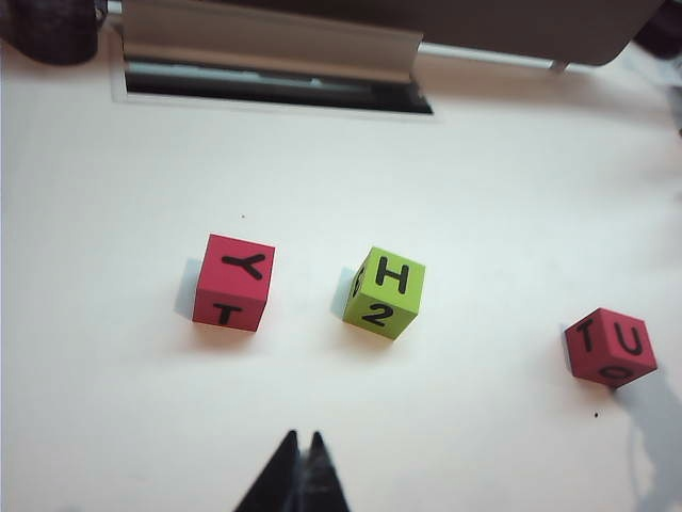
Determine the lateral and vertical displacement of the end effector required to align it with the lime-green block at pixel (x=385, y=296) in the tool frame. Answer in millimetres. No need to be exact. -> Right: 35 millimetres, down: 135 millimetres.
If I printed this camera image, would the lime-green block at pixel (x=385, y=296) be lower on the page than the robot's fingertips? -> No.
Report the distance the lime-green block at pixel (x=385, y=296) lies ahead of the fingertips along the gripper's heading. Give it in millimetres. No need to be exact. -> 259 millimetres.
